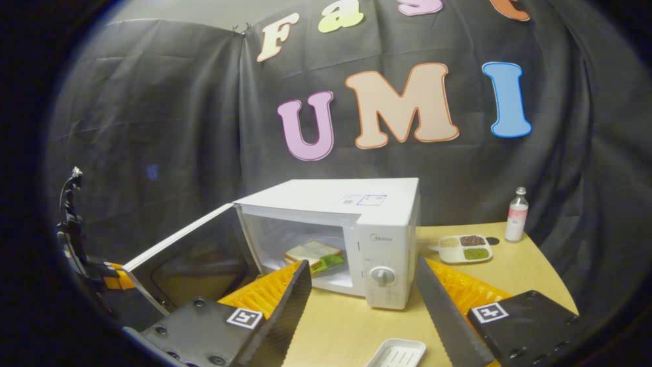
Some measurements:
[request] Does the spot at pixel (413, 291) sit beyond the 70 centimeters mark from the camera? Return a boolean.
[reply] false
[request] Please tell me the depth of the spot at pixel (238, 160) as seen from the camera. [centimeters] No need to be exact.
[reply] 111
[request] Could you check which is nearer to the camera, the spot at pixel (427, 54) or the spot at pixel (332, 56)?
[reply] spot at pixel (427, 54)
[request] depth from camera for the spot at pixel (385, 35)
[centimeters] No need to be exact.
[reply] 56
[request] Between the spot at pixel (534, 202) and the spot at pixel (217, 109), what's closest to the camera?
[reply] spot at pixel (534, 202)
